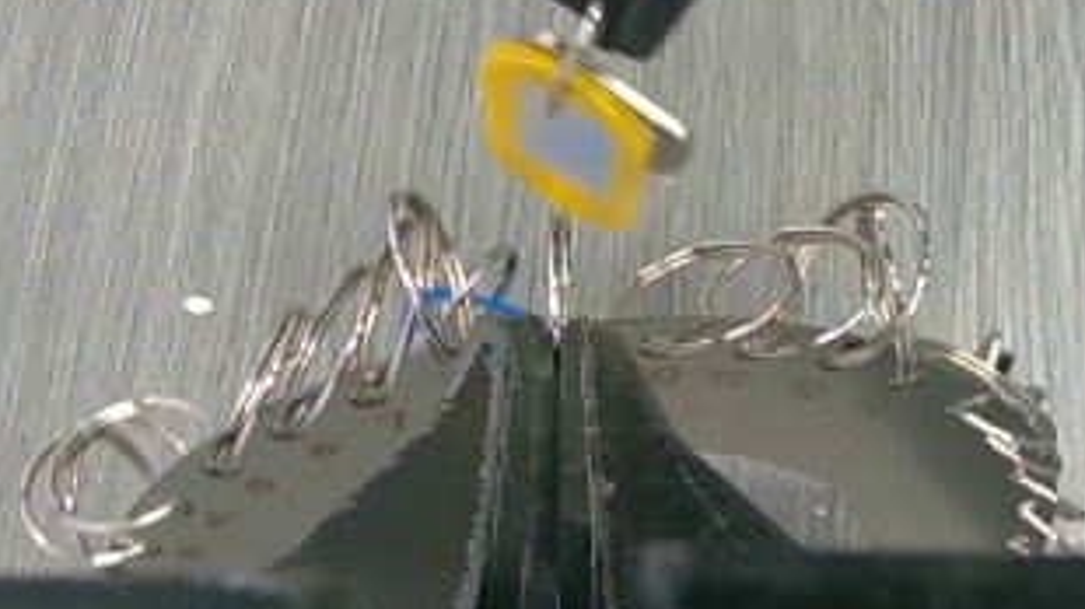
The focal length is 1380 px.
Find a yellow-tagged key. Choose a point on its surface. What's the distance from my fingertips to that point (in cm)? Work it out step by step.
Where the fingertips would meet: pixel (553, 351), depth ≈ 14.9 cm
Yellow-tagged key: pixel (575, 138), depth ≈ 15.1 cm
Ahead = object depth − fingertip depth = 15.1 − 14.9 = 0.2 cm
Right of the fingertips ≈ 0.2 cm
Down from the fingertips ≈ -2.3 cm
Straight-line distance = √(ahead² + right² + down²) = √(0.2² + 0.2² + (-2.3)²) = 2.3 cm
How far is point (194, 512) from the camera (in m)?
0.167
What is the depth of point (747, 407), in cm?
16.3
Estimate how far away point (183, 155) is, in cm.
29.9
